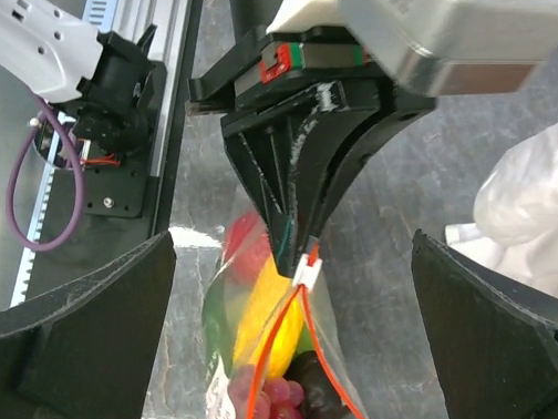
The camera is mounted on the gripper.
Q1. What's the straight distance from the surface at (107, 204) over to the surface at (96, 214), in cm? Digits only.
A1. 1.6

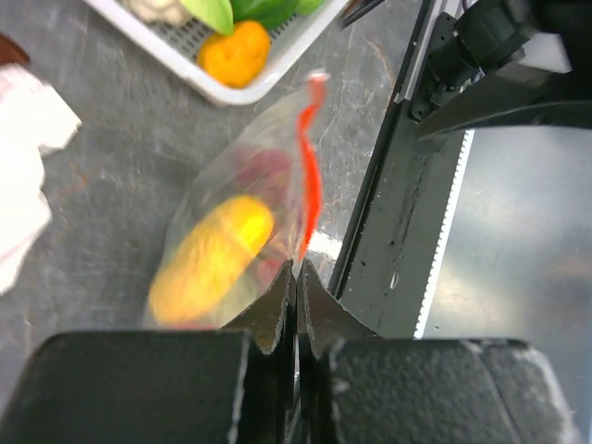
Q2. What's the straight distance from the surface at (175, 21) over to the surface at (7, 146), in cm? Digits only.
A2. 20.6

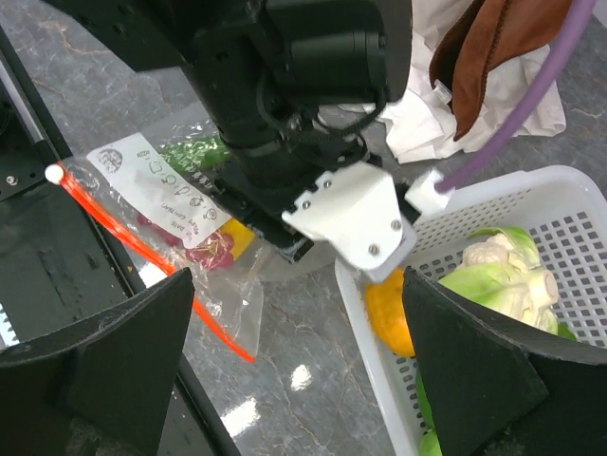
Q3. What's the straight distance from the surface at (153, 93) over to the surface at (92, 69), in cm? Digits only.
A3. 8.4

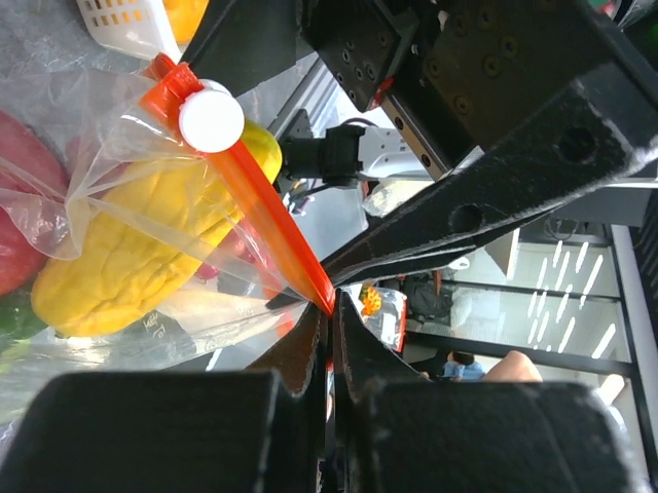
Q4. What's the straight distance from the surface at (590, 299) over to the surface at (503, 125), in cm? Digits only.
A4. 454.2

